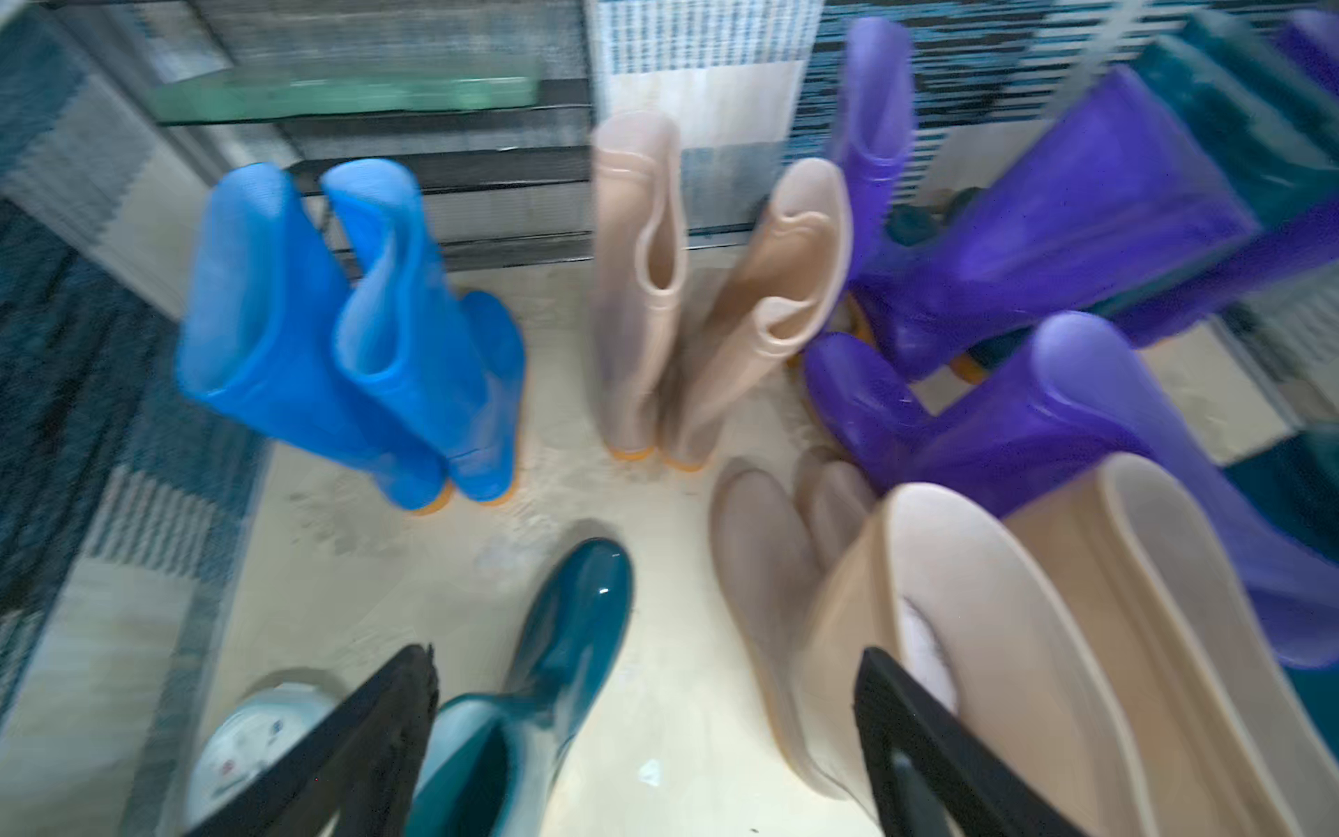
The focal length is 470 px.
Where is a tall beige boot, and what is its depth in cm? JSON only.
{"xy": [634, 144], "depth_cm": 30.7}
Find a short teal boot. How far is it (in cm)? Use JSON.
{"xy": [569, 626], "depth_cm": 37.2}
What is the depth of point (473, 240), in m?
0.59
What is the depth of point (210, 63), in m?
0.41
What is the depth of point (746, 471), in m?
0.47
